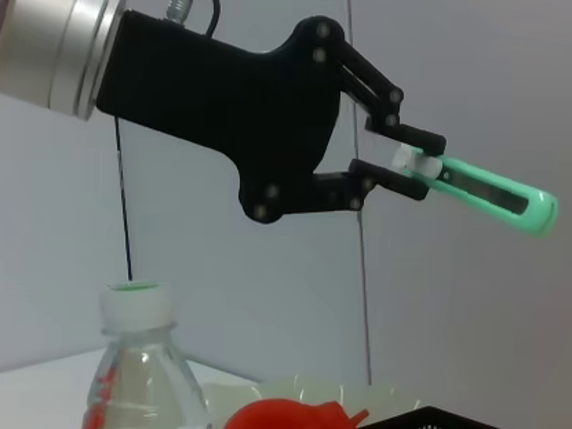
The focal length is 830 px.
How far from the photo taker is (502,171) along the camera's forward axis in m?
0.56

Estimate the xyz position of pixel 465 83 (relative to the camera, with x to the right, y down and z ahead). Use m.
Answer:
(0.121, -0.089, 0.572)

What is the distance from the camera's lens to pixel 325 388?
0.61 m

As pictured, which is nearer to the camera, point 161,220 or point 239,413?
point 239,413

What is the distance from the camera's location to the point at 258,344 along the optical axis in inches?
31.74

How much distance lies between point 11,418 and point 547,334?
473mm

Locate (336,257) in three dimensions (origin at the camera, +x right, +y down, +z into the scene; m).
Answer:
(0.043, 0.036, 0.699)

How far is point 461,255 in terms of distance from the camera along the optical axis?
59.6 cm

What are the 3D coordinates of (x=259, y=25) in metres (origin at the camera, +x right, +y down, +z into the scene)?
(-0.023, -0.167, 0.738)

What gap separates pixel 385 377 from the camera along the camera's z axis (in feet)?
2.21

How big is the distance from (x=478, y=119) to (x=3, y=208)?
0.55 metres

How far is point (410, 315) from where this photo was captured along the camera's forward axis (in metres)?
0.64

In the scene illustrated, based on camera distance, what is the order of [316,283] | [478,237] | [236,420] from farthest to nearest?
[316,283] → [478,237] → [236,420]

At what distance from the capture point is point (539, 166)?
21.08 inches

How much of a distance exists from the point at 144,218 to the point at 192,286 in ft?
0.37

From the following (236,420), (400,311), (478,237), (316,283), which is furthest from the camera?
(316,283)

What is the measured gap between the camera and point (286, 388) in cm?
61.6

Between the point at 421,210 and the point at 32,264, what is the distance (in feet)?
1.61

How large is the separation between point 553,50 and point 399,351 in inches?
10.26

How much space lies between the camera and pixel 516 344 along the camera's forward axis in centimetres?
57.0

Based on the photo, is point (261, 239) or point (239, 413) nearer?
point (239, 413)

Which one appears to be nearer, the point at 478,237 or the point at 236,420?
the point at 236,420

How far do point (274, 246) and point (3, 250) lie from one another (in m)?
0.33
